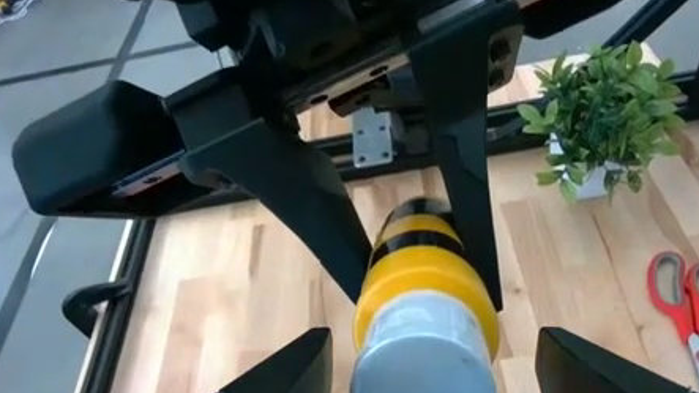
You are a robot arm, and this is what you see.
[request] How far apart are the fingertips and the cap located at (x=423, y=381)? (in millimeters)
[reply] The cap located at (x=423, y=381) is 16 millimeters away.
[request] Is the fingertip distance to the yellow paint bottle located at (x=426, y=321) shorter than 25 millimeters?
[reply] Yep.
